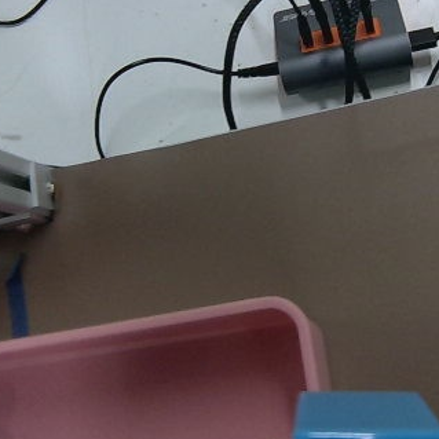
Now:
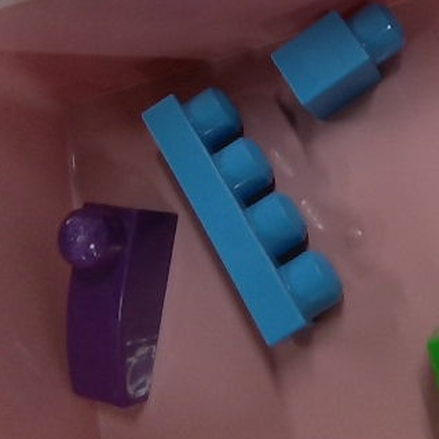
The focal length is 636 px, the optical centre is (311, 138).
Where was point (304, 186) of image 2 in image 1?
out of view
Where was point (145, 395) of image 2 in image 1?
out of view
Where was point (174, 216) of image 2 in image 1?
out of view
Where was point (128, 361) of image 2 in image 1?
out of view
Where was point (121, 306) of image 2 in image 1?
out of view
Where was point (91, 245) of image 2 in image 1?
out of view
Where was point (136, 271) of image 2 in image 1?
out of view
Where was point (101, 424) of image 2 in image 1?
out of view
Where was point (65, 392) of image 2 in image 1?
out of view
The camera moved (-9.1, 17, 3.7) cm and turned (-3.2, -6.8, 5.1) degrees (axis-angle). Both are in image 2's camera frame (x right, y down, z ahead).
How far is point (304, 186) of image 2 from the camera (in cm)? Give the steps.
Same point in image 1: out of view, so can't triangulate
Depth by eye ~ 31.8 cm
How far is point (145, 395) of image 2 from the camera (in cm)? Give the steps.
Same point in image 1: out of view, so can't triangulate
Depth by eye ~ 31.7 cm
